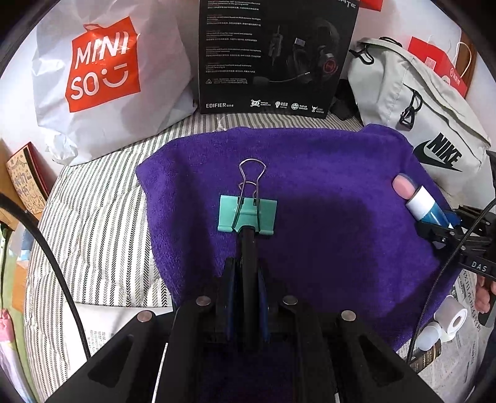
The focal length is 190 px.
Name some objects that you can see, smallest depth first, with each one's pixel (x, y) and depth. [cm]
purple towel: [343, 238]; 14.4 cm
pink round sponge: [404, 186]; 17.3 cm

